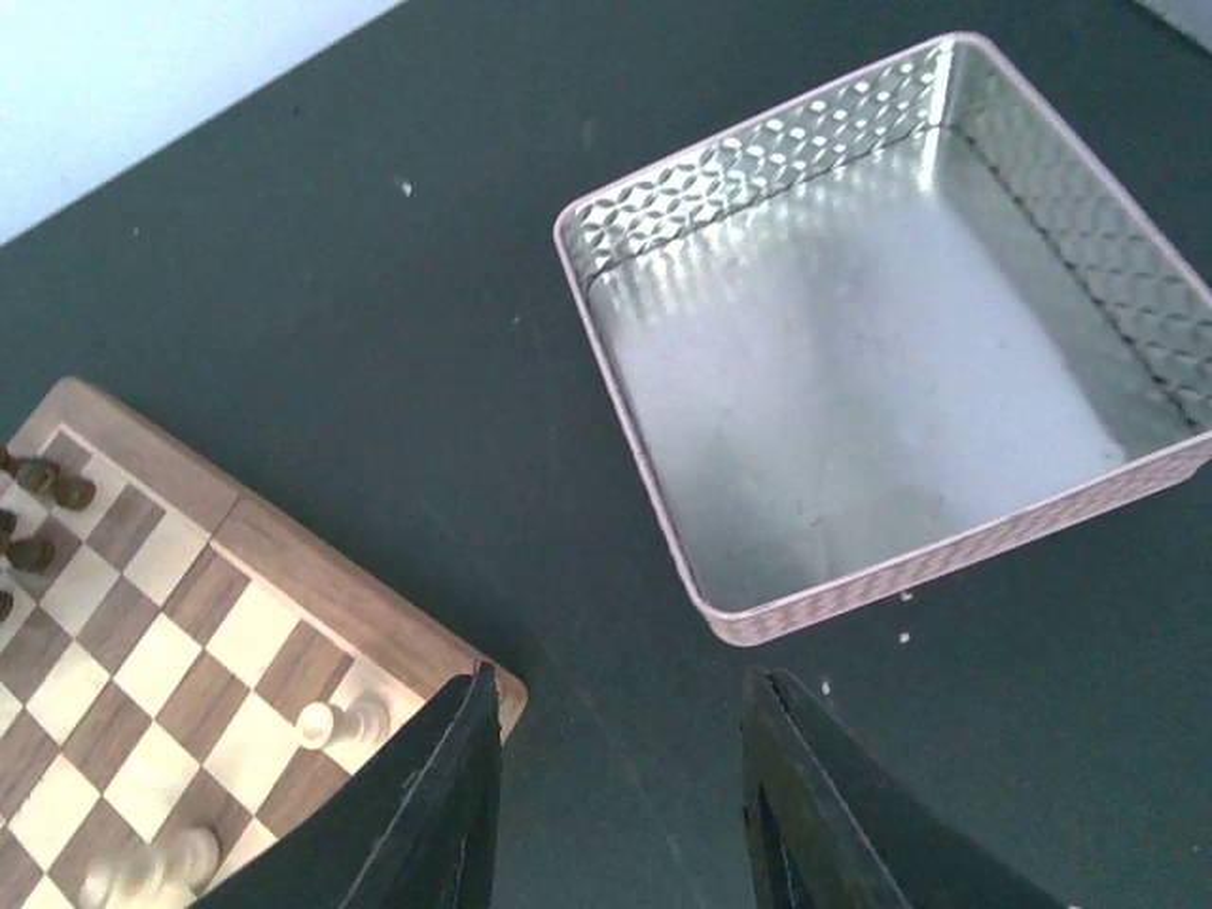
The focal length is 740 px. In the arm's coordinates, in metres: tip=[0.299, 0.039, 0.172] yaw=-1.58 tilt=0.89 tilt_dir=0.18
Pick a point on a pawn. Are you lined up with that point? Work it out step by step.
Pawn: pixel (322, 724)
Spot straight below the gripper: (736, 754)
Offset right in the picture ~ -0.119 m
Offset up in the picture ~ 0.008 m
Picture right, in the arm's axes = (cos(yaw), sin(yaw)) = (cos(-1.58), sin(-1.58)) = (-0.009, -1.000)
Picture up, in the arm's axes = (-sin(yaw), cos(yaw)) = (1.000, -0.009)
Move = offset right * picture right + offset up * picture up = -0.119 * (-0.009, -1.000) + 0.008 * (1.000, -0.009) = (0.009, 0.119) m
Target = tip + move = (0.299, 0.039) + (0.009, 0.119) = (0.308, 0.158) m
Distance to move = sqrt(0.009**2 + 0.119**2) = 0.119 m
Lined up (within 0.02 m)? 0.119 >= 0.02, so no
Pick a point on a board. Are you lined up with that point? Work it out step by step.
Board: pixel (186, 620)
Spot straight below the gripper: (736, 754)
Offset right in the picture ~ -0.207 m
Offset up in the picture ~ 0.049 m
Picture right, in the arm's axes = (cos(yaw), sin(yaw)) = (cos(-1.58), sin(-1.58)) = (-0.009, -1.000)
Picture up, in the arm's axes = (-sin(yaw), cos(yaw)) = (1.000, -0.009)
Move = offset right * picture right + offset up * picture up = -0.207 * (-0.009, -1.000) + 0.049 * (1.000, -0.009) = (0.051, 0.207) m
Target = tip + move = (0.299, 0.039) + (0.051, 0.207) = (0.350, 0.246) m
Distance to move = sqrt(0.051**2 + 0.207**2) = 0.213 m
Lined up (within 0.02 m)? 0.213 >= 0.02, so no
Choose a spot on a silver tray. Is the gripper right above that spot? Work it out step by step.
Silver tray: pixel (898, 339)
Spot straight below the gripper: (736, 754)
Offset right in the picture ~ 0.072 m
Offset up in the picture ~ 0.146 m
Picture right, in the arm's axes = (cos(yaw), sin(yaw)) = (cos(-1.58), sin(-1.58)) = (-0.009, -1.000)
Picture up, in the arm's axes = (-sin(yaw), cos(yaw)) = (1.000, -0.009)
Move = offset right * picture right + offset up * picture up = 0.072 * (-0.009, -1.000) + 0.146 * (1.000, -0.009) = (0.145, -0.073) m
Target = tip + move = (0.299, 0.039) + (0.145, -0.073) = (0.444, -0.034) m
Distance to move = sqrt(0.145**2 + (-0.073)**2) = 0.162 m
Lined up (within 0.02 m)? 0.162 >= 0.02, so no
